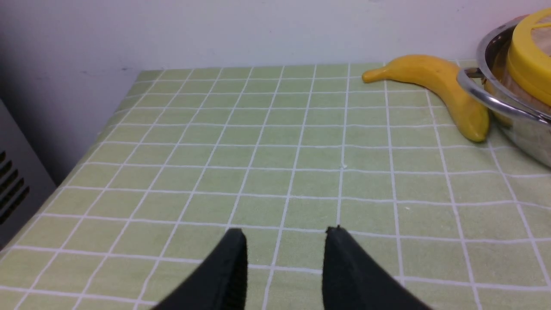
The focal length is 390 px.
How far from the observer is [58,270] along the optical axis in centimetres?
31.5

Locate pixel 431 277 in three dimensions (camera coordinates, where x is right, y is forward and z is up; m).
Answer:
(0.108, 0.275, -0.083)

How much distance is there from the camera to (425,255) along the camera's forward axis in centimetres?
29.0

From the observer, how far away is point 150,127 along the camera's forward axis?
483 mm

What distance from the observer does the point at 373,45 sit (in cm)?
54.6

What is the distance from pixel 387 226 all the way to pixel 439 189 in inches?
2.59

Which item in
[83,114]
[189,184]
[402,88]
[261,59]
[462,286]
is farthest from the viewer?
[83,114]

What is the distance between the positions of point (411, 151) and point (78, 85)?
559 millimetres

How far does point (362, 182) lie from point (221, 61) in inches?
13.18

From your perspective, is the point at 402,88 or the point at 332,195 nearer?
the point at 332,195

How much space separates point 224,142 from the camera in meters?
0.439

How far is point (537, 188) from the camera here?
330mm

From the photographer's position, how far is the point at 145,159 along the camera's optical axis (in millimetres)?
428

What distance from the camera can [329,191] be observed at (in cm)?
35.6

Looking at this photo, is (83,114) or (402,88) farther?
(83,114)

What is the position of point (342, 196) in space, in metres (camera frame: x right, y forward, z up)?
(0.058, 0.349, -0.033)

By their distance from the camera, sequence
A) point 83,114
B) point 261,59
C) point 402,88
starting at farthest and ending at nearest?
point 83,114
point 261,59
point 402,88

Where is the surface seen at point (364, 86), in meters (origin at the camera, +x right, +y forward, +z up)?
(0.113, 0.504, 0.095)

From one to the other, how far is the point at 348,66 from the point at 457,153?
0.230 m

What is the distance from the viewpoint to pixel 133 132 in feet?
1.563

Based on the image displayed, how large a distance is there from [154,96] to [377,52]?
0.321m

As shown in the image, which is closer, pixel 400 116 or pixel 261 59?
pixel 400 116

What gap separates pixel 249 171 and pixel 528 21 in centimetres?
31.3
